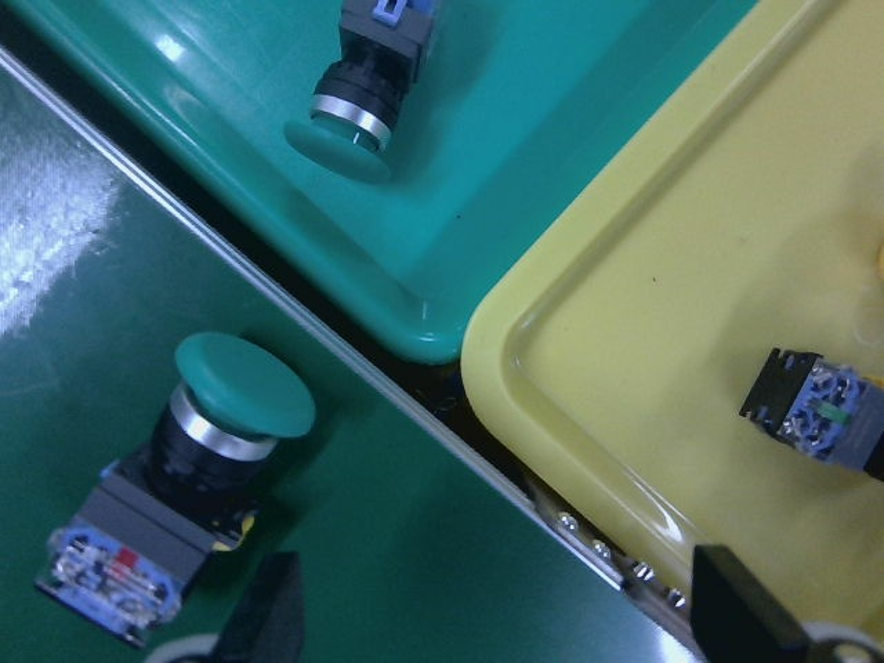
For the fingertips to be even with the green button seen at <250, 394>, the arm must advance one centimetre.
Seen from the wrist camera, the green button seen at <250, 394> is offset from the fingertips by six centimetres to the left.
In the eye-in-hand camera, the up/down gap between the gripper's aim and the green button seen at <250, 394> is four centimetres up.
